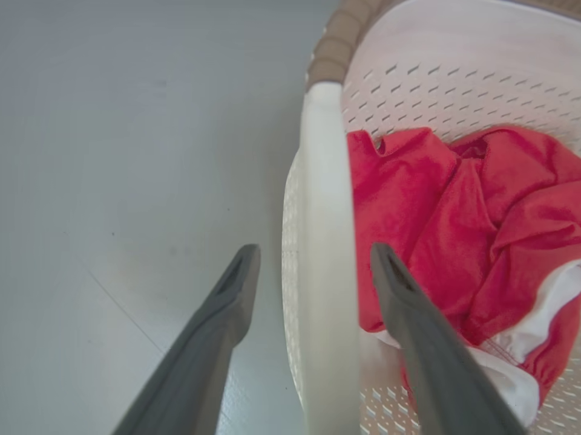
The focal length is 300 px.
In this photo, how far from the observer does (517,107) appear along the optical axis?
0.189 metres

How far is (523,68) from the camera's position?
162 mm

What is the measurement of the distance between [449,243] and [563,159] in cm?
10.3

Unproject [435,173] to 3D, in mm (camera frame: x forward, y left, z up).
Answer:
(203, -103, 32)

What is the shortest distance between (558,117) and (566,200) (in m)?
0.062

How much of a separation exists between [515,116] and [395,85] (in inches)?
4.01

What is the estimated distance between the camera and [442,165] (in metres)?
0.201

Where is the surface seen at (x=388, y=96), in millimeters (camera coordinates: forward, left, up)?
(177, -59, 74)

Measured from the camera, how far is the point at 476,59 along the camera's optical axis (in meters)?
0.158

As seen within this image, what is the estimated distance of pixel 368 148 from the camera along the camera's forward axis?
200 millimetres

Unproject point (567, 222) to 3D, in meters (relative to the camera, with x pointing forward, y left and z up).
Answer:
(0.169, -0.176, -0.002)

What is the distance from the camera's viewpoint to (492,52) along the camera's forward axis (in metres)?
0.153

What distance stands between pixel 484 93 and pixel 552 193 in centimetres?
8.1

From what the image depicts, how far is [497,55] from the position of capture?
155 mm

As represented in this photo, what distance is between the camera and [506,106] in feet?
0.620

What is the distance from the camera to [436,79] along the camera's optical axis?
0.171 meters

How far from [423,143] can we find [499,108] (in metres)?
0.057

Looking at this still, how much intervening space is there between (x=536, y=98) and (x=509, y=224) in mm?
86
